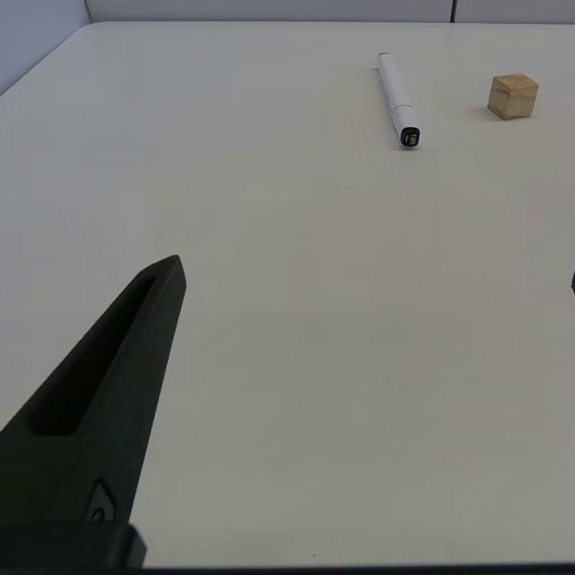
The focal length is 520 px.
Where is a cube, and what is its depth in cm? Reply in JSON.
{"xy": [515, 89], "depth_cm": 38.0}
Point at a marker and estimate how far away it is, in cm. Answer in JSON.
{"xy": [398, 97], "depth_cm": 39.2}
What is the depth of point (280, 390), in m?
0.211
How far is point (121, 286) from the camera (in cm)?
25.8
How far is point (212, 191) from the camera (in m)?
0.321
